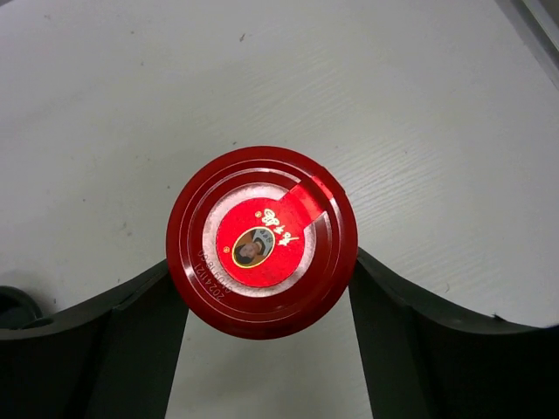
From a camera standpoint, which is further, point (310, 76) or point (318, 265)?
point (310, 76)

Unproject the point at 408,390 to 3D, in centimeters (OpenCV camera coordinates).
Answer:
(2.8, 4.0, 7.6)

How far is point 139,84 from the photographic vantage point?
0.282 metres

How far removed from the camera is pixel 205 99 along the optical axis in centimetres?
27.4

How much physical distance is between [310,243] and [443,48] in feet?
0.763

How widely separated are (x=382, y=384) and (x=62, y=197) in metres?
0.275

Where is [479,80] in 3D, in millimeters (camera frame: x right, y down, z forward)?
(149, -99, 255)

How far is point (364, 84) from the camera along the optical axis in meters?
0.263

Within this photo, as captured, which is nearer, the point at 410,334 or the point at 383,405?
the point at 410,334

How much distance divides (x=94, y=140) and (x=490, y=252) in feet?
1.021

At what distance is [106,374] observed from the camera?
7.5cm

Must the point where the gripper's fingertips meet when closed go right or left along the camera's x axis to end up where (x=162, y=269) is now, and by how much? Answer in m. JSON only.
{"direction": "left", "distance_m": 0.036}

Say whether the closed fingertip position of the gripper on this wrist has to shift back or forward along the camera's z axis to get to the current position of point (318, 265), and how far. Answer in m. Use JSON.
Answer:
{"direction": "back", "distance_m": 0.037}

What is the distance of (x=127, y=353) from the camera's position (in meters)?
0.084

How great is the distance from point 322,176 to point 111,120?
0.757 ft

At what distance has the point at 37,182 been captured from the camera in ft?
0.906

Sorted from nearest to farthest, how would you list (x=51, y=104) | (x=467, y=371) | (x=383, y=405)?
(x=467, y=371) < (x=383, y=405) < (x=51, y=104)

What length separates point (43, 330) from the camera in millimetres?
66

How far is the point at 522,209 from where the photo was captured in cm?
23.7

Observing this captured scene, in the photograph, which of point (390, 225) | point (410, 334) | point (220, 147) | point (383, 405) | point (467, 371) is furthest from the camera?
point (220, 147)

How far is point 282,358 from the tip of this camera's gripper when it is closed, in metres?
0.119

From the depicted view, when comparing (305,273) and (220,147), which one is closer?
(305,273)

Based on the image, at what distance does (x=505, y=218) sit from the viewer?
0.237m

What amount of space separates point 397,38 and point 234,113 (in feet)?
0.462

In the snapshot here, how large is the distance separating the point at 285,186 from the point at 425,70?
20.6 cm

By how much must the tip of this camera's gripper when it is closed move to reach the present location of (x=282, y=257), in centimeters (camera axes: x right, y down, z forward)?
(0.5, -0.4, -3.6)

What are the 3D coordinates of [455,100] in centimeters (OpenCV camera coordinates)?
(13.0, -8.4, 25.4)
